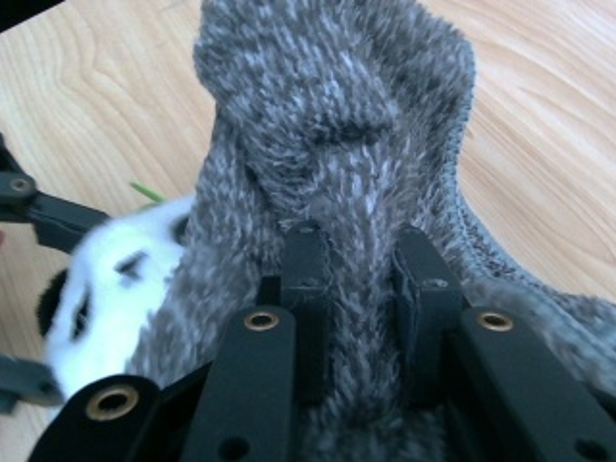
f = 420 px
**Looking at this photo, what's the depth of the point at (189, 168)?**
25.8 centimeters

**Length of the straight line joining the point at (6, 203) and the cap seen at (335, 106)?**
12.6 centimeters

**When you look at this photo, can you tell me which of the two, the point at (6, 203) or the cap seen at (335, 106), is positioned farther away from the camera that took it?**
the point at (6, 203)

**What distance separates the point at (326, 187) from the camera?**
9.5 centimeters

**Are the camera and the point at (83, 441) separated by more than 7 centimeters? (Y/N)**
N

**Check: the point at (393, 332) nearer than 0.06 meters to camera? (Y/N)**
N

